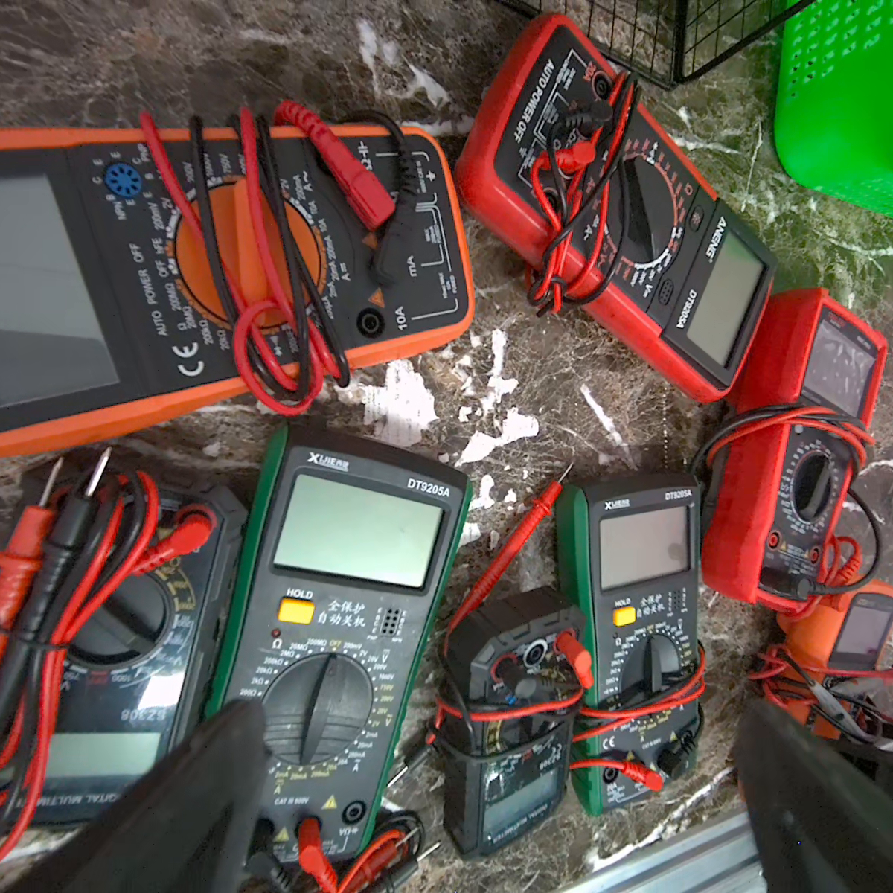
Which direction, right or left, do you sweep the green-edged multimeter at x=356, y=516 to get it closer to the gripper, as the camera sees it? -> right
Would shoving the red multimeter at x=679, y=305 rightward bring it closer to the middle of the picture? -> no
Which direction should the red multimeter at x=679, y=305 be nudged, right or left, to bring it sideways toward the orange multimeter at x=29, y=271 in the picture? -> left
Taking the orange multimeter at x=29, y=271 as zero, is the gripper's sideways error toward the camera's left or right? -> right
